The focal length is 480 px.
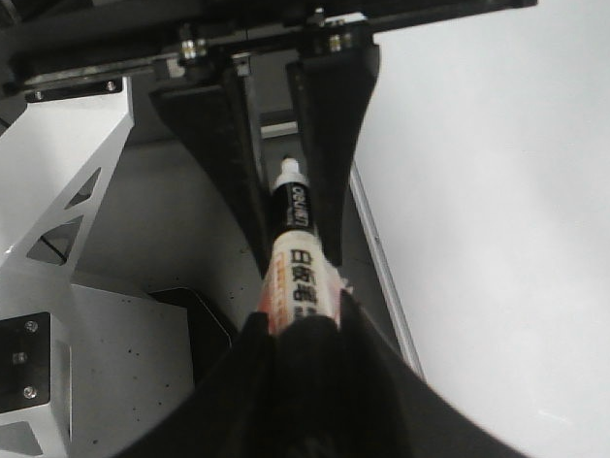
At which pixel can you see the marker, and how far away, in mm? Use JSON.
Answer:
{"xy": [296, 277], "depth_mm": 123}

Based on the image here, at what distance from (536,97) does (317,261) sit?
32.9 cm

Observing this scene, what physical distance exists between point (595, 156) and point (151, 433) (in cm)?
37.1

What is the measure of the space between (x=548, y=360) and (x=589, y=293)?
6.0 cm

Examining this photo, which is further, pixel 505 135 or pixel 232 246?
pixel 232 246

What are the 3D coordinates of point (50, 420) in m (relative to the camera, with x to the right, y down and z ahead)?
(-0.209, 0.157, 0.398)

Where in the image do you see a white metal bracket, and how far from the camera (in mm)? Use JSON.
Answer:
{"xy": [61, 209], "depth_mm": 496}

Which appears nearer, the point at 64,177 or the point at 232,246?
the point at 64,177

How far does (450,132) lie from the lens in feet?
1.48

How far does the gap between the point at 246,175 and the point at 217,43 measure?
0.04m

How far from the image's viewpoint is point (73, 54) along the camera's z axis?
0.13 metres

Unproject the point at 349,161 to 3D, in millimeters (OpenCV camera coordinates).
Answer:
(14, -22, 154)

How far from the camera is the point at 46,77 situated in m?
0.13

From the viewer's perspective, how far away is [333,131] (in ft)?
0.48

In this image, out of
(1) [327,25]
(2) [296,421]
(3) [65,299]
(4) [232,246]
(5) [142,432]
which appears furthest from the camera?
(4) [232,246]

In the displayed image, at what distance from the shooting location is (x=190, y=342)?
96.3cm

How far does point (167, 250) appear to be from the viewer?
1208 mm

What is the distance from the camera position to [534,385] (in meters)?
0.37

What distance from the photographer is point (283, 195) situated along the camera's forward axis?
0.549 feet
